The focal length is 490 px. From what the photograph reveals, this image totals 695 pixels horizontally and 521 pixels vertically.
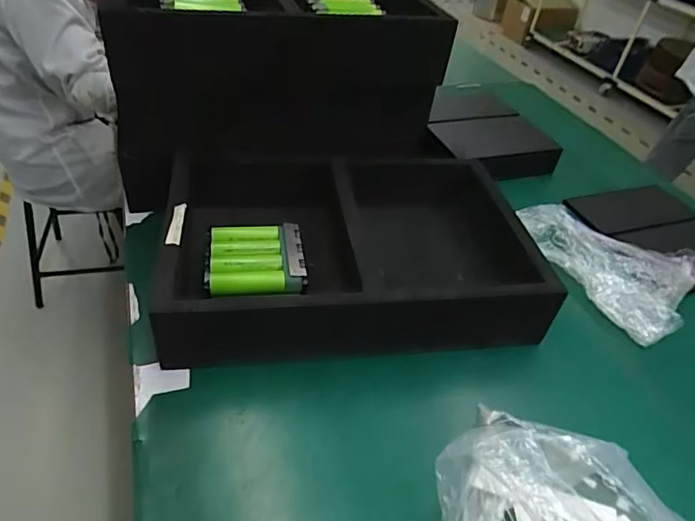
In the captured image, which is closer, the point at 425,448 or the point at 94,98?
the point at 425,448

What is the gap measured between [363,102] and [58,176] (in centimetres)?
92.2

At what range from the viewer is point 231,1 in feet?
2.944

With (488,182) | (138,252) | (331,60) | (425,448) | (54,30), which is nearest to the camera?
(425,448)

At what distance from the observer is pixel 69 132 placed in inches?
52.81

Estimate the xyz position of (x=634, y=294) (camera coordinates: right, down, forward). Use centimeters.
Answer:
(47.9, 5.6, 82.3)

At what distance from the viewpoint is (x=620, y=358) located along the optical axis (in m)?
0.780

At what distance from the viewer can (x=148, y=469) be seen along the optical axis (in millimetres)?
571

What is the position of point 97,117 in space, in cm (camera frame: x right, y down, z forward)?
(-72.4, -41.5, 142.7)

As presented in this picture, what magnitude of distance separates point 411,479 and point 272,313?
265 mm

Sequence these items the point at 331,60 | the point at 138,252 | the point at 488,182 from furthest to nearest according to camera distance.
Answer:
1. the point at 138,252
2. the point at 488,182
3. the point at 331,60

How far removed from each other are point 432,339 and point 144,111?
72.1cm

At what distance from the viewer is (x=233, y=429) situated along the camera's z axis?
0.611 m

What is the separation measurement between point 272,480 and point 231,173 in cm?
54.8

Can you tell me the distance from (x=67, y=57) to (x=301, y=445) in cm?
98.5

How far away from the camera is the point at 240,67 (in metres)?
0.867

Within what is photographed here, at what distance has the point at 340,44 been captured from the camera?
0.832 m

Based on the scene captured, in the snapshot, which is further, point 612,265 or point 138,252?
point 138,252

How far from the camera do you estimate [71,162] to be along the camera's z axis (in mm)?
1325

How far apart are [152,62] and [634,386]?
3.133 ft

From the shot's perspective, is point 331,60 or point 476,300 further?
point 331,60

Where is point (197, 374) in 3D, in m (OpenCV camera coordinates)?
(-0.205, 0.156, 0.671)

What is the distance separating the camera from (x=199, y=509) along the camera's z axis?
0.544 m
